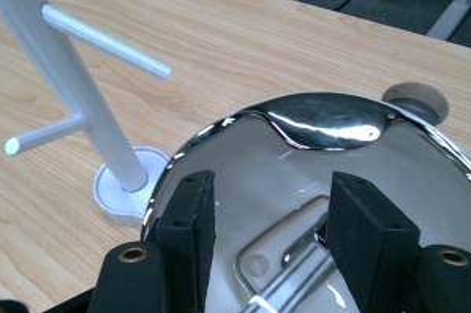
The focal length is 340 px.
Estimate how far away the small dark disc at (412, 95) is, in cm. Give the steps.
Real span ≈ 4.7 cm
Edges: (392, 86), (448, 113)
Apparent span = sqrt((448 - 392)^2 + (113 - 86)^2) = 62 px
Distance from the camera = focal length * real span / apparent span = 340 * 4.7 / 62 = 25.8 cm
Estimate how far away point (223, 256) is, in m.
0.175
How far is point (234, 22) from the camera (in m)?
0.348
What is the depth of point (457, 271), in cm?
6.5
